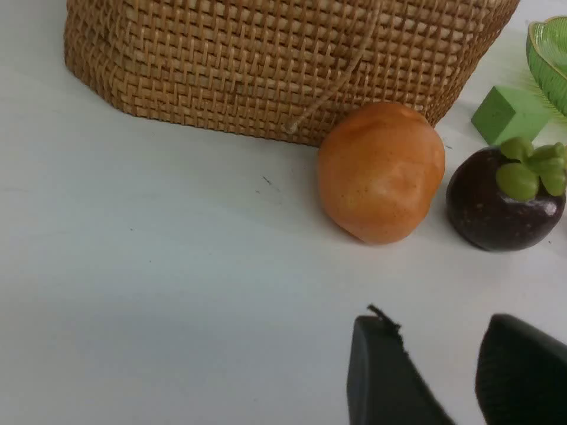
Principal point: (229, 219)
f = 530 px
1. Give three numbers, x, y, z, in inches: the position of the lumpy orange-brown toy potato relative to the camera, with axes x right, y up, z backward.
[2.9, 0.9, -10.4]
